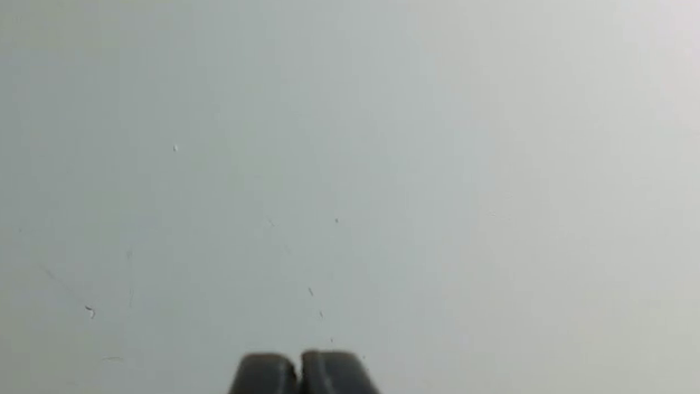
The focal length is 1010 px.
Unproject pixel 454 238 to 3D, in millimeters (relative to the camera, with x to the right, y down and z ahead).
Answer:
(80, 32, 793)

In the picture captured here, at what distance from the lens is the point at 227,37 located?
782mm

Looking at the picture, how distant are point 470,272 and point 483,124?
0.115 m

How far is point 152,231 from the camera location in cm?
82.3

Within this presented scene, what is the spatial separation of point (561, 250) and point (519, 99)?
0.119 meters

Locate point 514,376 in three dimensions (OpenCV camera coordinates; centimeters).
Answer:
(12.7, 13.9, 80.9)

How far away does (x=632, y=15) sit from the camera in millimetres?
745

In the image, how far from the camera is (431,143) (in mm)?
780

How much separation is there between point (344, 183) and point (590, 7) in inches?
8.77

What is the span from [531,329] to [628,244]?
0.097m

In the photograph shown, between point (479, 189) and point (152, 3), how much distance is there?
292 millimetres

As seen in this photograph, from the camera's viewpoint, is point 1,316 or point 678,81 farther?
point 1,316

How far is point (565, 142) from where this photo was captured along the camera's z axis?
768 millimetres

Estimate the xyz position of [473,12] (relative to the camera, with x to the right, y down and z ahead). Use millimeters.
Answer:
(91, -136, 757)

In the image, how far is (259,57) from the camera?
2.568ft

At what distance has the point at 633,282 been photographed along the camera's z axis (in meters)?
0.783

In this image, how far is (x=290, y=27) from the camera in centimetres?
77.5

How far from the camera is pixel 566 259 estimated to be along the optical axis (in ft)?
2.577

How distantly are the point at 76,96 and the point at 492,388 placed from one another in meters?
0.405
